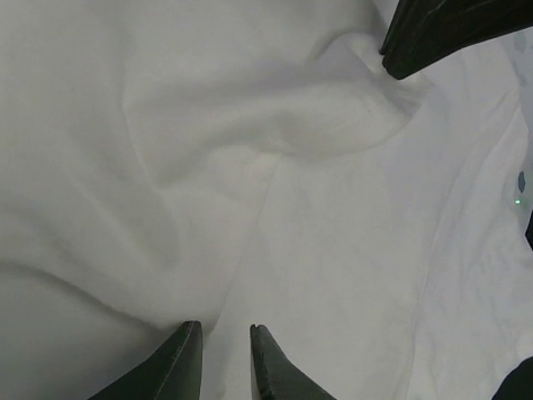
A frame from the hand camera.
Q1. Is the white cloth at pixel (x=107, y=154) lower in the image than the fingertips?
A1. No

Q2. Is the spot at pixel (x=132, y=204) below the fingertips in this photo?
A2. No

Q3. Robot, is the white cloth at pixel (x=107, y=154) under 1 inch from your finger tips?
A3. No

